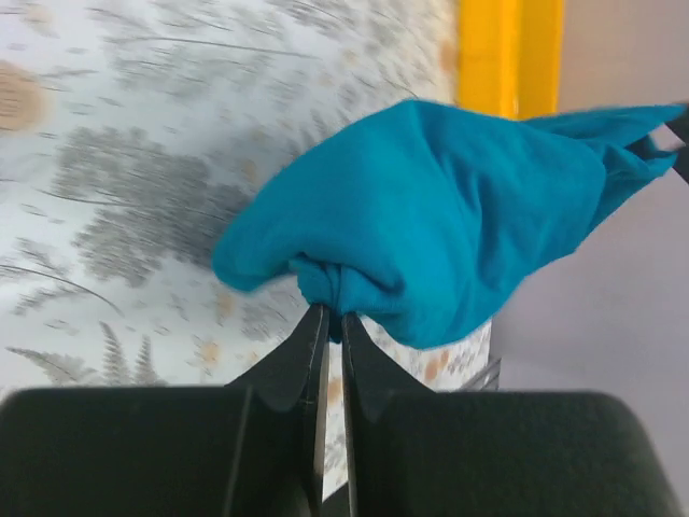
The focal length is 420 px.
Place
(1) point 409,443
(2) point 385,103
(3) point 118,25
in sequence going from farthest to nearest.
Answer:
(2) point 385,103 > (3) point 118,25 > (1) point 409,443

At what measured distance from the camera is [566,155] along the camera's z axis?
20.9cm

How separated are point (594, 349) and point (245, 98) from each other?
69.6 cm

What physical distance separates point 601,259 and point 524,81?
1.031ft

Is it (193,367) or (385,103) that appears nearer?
(193,367)

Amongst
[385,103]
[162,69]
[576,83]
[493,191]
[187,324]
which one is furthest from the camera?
[576,83]

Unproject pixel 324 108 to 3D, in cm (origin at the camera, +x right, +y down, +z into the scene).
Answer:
(-1.0, -12.9, 35.2)

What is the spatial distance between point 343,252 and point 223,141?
17.7cm

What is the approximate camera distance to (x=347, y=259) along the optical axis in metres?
0.143

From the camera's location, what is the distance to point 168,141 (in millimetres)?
252

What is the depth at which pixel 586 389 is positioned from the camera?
2.365ft

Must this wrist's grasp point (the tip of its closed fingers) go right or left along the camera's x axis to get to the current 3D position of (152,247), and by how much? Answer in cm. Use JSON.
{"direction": "left", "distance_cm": 10.9}

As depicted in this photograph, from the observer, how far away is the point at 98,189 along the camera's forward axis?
0.225 m

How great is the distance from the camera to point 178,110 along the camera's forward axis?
0.834 ft

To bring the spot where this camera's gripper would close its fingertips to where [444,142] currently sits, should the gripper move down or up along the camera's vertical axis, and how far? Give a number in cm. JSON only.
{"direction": "up", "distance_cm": 7.2}

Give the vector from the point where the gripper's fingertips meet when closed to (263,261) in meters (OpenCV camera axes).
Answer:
(-0.027, -0.018, 0.013)

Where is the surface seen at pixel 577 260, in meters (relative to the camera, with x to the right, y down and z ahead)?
(0.403, -0.004, 0.699)

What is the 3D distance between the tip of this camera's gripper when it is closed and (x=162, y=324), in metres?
0.158

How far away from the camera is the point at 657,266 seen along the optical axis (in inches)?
24.98

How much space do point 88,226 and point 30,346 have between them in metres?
0.066

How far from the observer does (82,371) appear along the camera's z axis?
0.754 feet

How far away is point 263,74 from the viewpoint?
300 mm

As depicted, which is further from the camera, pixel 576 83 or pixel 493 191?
pixel 576 83

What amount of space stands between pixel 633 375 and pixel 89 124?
0.802 meters

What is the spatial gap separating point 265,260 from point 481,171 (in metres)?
0.103

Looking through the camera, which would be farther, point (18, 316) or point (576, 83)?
point (576, 83)

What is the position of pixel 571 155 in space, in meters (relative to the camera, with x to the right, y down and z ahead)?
(0.118, -0.054, 0.211)
